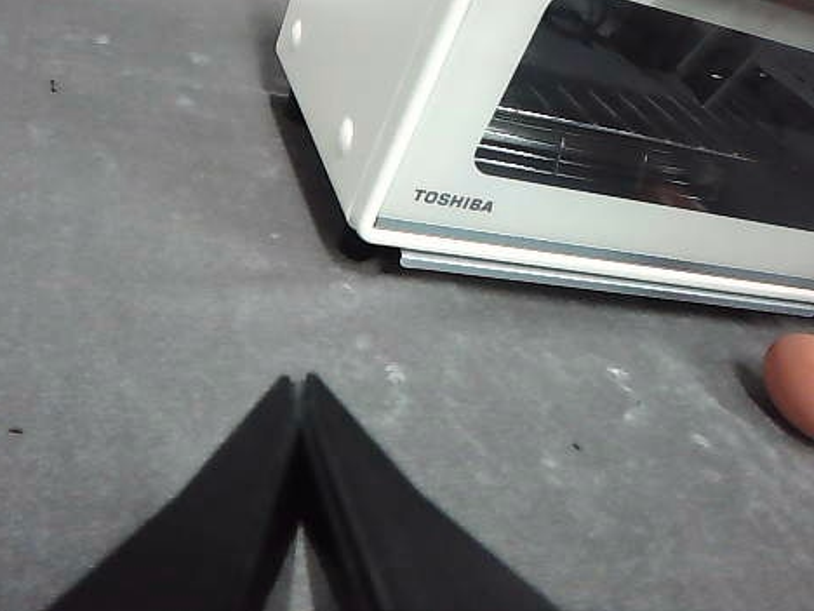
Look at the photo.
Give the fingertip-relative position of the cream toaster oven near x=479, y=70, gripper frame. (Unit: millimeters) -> right by 73, up by 9, forward by 220
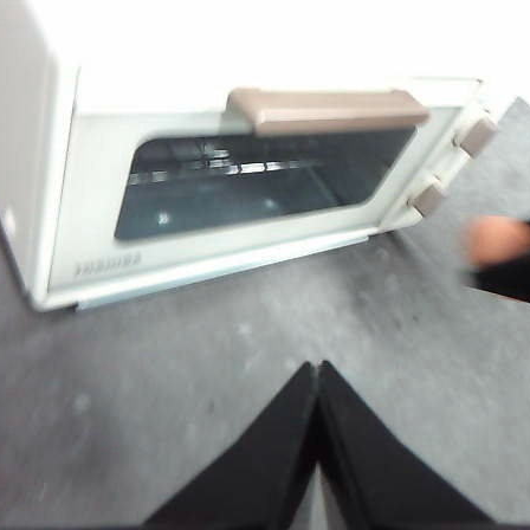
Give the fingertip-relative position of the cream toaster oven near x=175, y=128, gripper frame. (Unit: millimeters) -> left by 75, up by 31, forward by 177
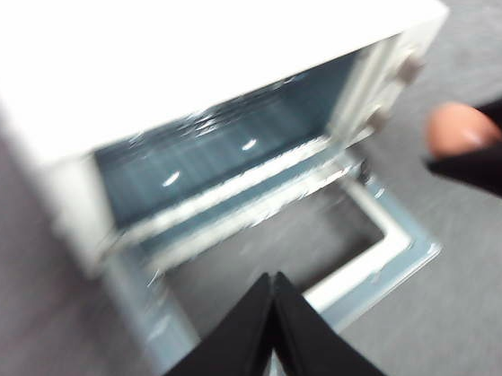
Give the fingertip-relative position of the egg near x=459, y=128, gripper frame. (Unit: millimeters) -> right by 107, up by 18, forward by 131
